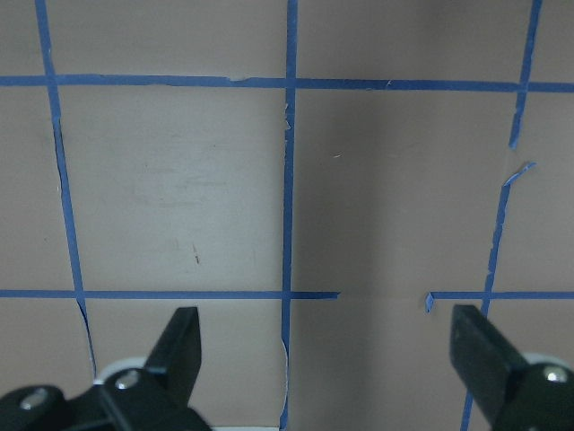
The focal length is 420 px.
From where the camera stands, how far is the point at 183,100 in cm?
42.2

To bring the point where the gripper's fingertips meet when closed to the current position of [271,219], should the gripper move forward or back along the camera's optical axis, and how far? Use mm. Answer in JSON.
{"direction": "forward", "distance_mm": 303}

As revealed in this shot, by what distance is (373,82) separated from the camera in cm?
42.4

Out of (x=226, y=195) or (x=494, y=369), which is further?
(x=226, y=195)

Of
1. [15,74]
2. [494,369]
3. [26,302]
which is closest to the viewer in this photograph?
[494,369]

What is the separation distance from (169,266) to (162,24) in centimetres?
25.2

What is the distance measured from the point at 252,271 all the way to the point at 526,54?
36.6cm

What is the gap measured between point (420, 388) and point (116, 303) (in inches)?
15.34

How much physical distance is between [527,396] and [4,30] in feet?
1.641

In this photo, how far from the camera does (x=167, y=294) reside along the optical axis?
1.591 feet

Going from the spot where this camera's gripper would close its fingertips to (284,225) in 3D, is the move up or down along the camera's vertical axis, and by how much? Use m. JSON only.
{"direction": "up", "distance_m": 0.025}

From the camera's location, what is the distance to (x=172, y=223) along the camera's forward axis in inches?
18.08

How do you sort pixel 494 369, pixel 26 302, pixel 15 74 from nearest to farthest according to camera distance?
pixel 494 369 → pixel 15 74 → pixel 26 302

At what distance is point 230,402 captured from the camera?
53.4cm

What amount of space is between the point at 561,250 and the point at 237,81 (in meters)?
0.413

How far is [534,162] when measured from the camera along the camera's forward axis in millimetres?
453

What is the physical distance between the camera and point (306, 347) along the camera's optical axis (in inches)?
20.19

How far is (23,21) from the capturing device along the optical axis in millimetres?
397

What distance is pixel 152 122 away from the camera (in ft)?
1.402

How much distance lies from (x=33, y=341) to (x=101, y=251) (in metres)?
0.151

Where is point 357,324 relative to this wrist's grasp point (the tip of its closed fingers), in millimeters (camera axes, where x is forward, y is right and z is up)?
(346, 64, -95)

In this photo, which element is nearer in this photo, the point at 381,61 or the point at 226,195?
the point at 381,61

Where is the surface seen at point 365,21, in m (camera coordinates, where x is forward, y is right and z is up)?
(0.407, 0.069, 0.186)

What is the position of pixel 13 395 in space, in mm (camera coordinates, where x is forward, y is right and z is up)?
(92, -62, -40)

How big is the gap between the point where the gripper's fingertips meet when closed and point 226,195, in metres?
0.310

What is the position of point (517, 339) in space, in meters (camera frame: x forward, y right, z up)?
(0.518, 0.276, -0.156)

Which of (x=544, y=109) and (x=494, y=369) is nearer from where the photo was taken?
(x=494, y=369)
